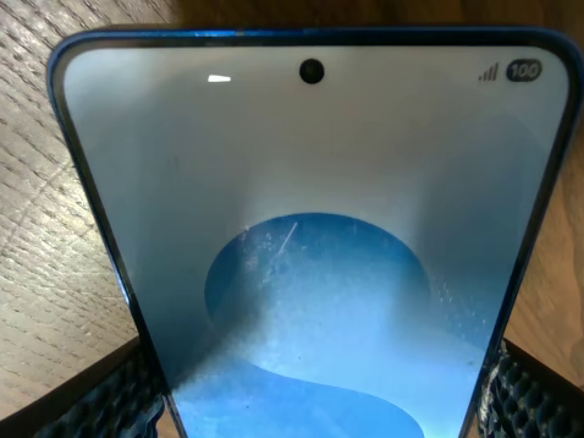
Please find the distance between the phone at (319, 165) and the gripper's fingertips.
I'd put it at 5.4cm.

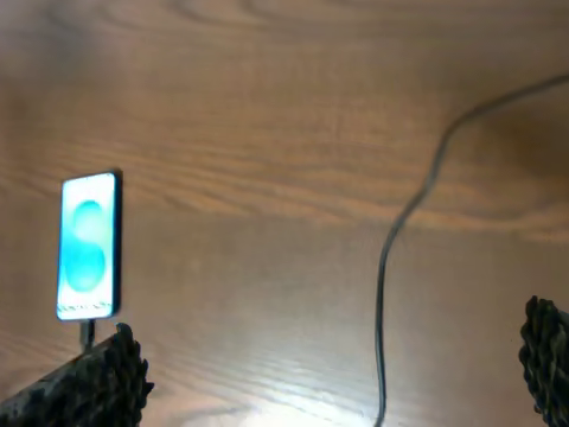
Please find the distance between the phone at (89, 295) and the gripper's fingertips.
I'd put it at 39.4cm.

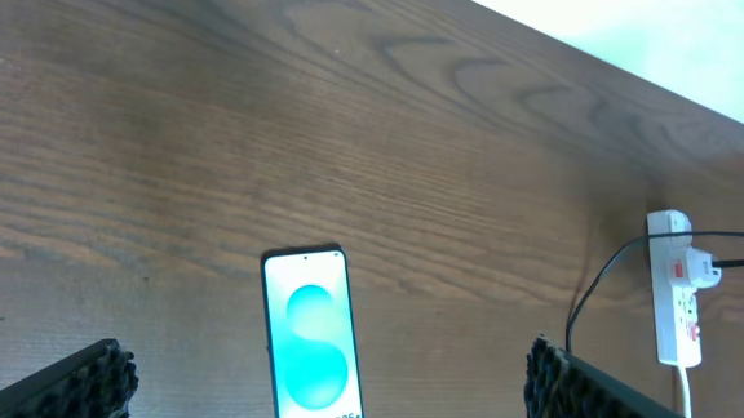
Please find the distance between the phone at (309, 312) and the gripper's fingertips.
I'd put it at 26.0cm.

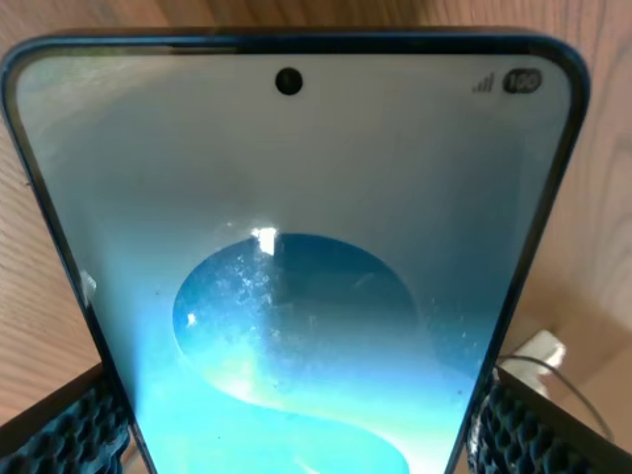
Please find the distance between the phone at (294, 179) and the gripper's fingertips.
I'd put it at 5.3cm.

